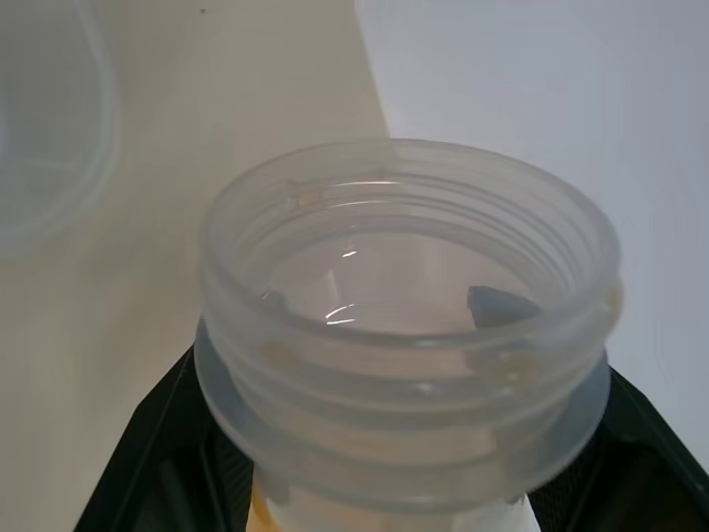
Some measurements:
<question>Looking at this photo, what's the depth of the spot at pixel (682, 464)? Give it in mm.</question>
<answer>56 mm.</answer>
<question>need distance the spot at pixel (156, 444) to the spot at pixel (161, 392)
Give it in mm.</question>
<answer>8 mm.</answer>
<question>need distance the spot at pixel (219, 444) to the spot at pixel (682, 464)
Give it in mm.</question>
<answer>62 mm.</answer>
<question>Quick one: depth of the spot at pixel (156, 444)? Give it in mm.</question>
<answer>59 mm.</answer>
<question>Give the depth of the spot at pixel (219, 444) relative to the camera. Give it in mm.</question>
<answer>61 mm.</answer>
